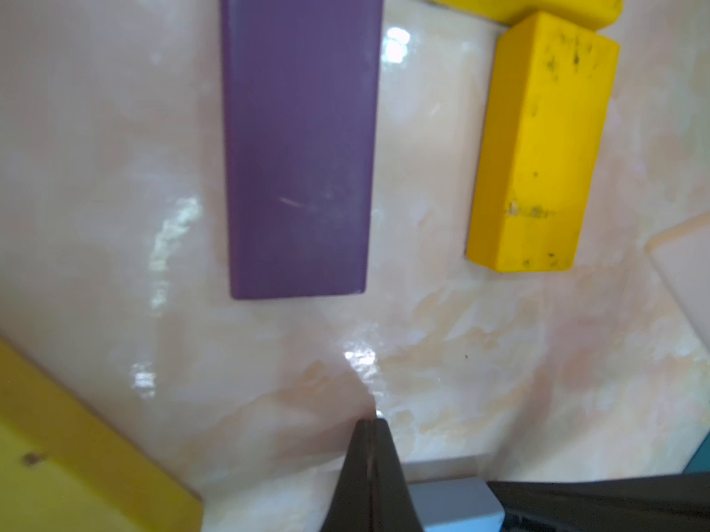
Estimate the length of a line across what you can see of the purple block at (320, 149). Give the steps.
Physical size ≈ 2.8 cm
Edges: (224, 149), (374, 149)
Size in the image = 374 - 224 = 150 px
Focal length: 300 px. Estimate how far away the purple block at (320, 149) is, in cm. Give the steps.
Depth = focal length · physical size / size in the image = 300 · 2.8 / 150 = 5.6 cm
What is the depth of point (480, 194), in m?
0.09
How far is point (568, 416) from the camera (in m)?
0.13
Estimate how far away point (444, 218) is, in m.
0.09
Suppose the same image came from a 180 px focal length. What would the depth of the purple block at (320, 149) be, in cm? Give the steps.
Depth = focal length · physical size / size in the image = 180 · 2.8 / 150 = 3.4 cm
